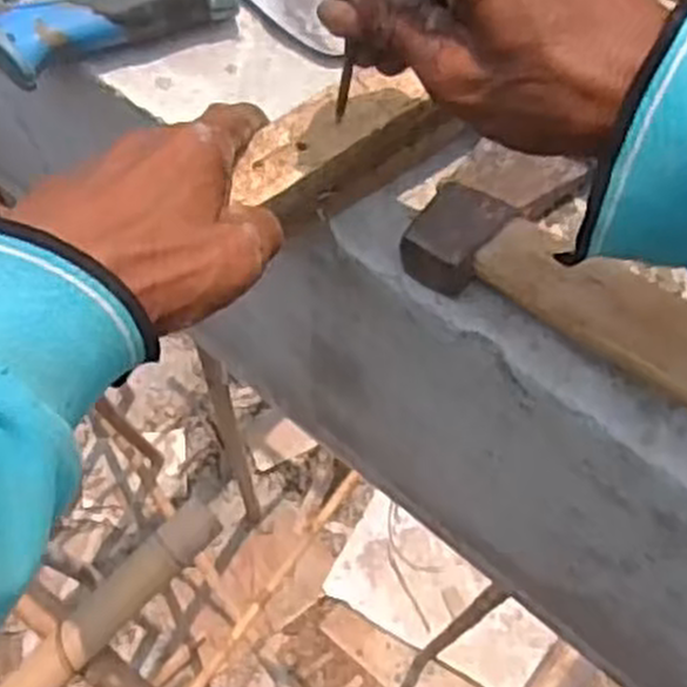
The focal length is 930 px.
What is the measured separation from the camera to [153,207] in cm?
32.1

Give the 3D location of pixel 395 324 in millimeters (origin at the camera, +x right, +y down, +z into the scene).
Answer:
(25, -10, 467)

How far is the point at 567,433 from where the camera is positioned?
1.402 ft

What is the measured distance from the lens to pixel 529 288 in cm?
40.0

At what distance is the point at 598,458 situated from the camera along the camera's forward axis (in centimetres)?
42.3

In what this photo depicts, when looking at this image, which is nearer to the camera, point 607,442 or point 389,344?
point 607,442

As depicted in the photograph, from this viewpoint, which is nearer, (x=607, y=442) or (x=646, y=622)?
(x=607, y=442)

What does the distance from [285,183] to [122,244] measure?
0.102 metres

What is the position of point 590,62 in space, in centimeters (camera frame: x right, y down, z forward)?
(7.3, -8.4, 28.2)

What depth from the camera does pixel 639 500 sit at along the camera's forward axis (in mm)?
431

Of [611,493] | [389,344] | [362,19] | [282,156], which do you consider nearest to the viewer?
[362,19]

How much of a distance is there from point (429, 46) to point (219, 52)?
20.8 centimetres

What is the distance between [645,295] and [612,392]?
0.047 metres

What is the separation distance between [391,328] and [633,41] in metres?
0.215

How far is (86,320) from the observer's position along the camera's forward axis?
285mm

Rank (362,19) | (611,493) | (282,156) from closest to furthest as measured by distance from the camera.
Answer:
(362,19) < (282,156) < (611,493)

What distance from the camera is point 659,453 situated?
15.74 inches

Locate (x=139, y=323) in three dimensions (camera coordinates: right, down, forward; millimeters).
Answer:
(-67, -7, 302)

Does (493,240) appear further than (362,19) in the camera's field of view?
Yes

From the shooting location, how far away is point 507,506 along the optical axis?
1.796 ft

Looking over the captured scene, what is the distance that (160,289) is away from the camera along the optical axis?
0.311 m

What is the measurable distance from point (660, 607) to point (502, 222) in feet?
0.773

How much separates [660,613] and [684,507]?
13.2cm
